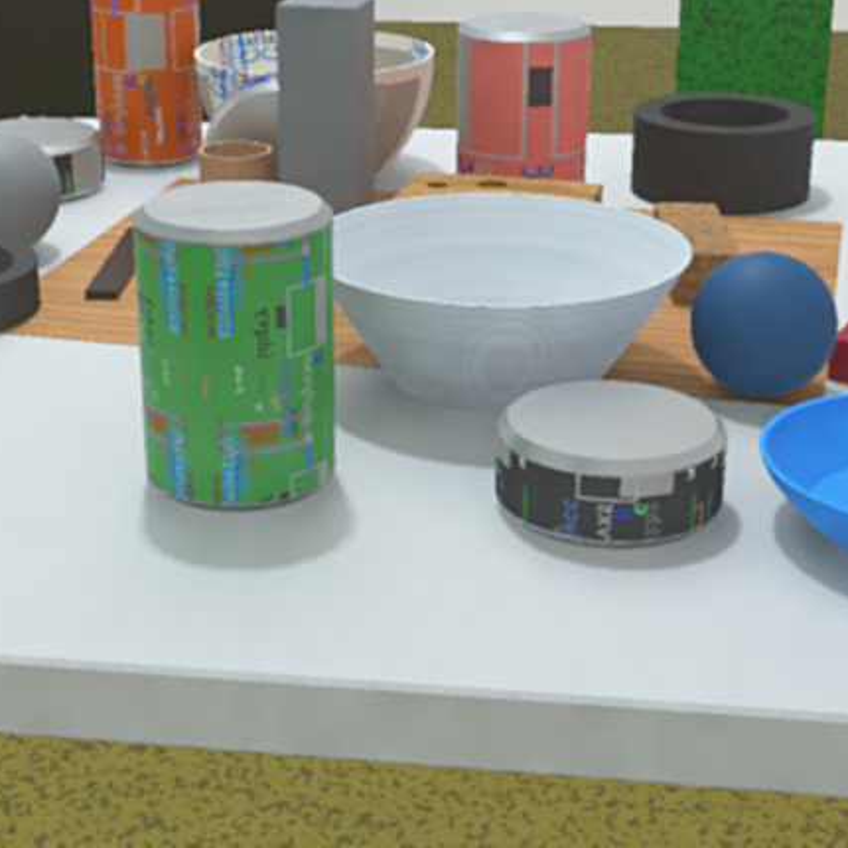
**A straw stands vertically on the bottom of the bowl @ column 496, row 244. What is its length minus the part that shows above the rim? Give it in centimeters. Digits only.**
5

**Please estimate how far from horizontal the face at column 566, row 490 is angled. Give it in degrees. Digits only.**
90

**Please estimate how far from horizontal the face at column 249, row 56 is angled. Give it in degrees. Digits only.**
84

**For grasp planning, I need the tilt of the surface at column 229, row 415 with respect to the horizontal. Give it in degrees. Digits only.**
90

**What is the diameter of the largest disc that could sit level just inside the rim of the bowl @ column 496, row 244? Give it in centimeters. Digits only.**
16

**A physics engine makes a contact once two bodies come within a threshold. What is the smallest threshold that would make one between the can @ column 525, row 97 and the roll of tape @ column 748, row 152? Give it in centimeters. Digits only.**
4

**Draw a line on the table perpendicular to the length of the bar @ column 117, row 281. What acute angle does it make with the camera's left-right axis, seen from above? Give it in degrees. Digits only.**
2

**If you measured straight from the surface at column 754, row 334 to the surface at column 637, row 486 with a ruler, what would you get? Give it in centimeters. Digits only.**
14

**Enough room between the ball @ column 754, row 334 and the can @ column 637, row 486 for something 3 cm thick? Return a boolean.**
True

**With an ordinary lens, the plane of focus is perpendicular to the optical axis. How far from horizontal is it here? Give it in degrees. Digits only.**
68

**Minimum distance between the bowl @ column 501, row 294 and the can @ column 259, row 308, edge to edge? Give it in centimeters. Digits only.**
3

